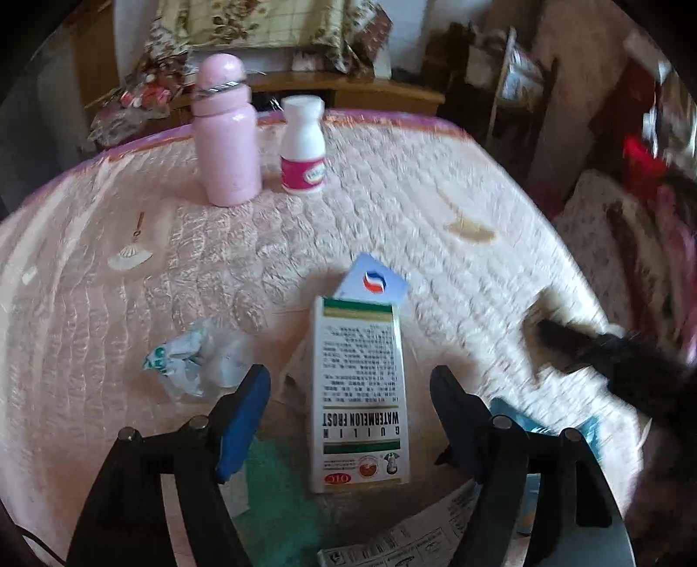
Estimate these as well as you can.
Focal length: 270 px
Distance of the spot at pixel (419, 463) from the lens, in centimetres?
14.5

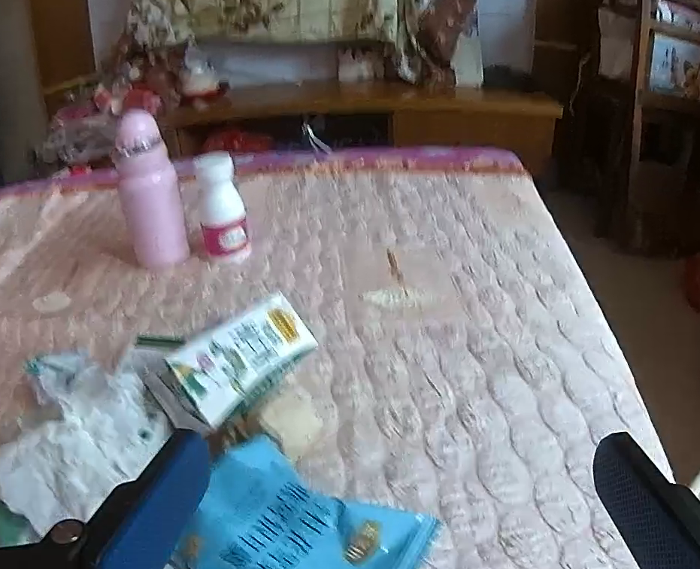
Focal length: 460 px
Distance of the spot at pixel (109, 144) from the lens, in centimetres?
138.3

